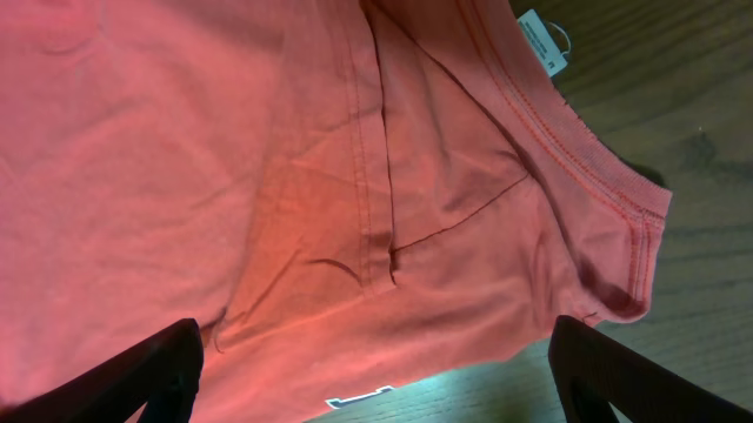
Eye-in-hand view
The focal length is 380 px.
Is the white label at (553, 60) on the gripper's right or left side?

right

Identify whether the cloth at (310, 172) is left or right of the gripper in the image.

left

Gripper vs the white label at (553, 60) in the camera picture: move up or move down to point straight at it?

up

